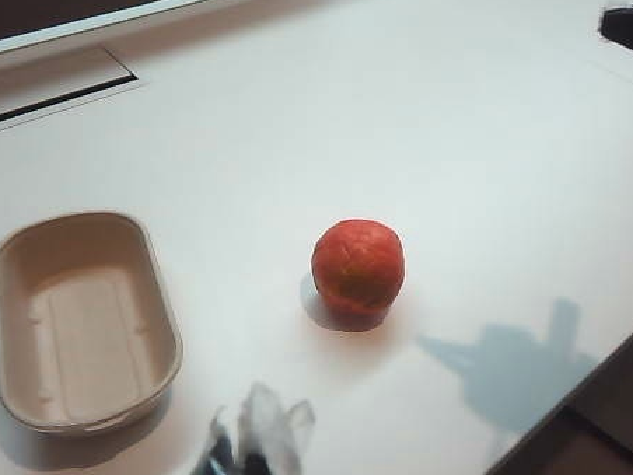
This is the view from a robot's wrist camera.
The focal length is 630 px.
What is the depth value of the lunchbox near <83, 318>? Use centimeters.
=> Around 48.7 cm.
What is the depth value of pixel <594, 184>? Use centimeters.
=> Around 66.6 cm.
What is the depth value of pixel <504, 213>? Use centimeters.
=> Around 62.0 cm.
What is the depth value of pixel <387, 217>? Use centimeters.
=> Around 60.1 cm.
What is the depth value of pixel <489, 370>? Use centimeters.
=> Around 48.8 cm.
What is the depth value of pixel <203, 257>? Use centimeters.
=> Around 54.5 cm.
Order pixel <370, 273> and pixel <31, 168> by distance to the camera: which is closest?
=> Pixel <370, 273>.
